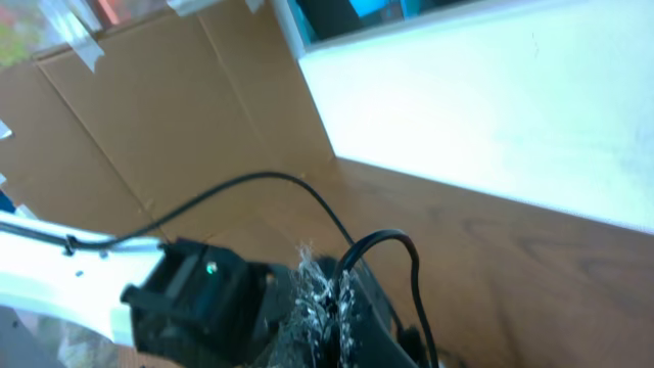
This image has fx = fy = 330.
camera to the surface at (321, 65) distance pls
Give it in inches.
40.2

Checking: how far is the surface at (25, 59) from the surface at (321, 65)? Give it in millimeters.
733

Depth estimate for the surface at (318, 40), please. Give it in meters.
1.086

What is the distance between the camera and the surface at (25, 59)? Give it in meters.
0.754

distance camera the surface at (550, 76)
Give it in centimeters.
50.6

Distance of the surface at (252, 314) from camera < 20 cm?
nope

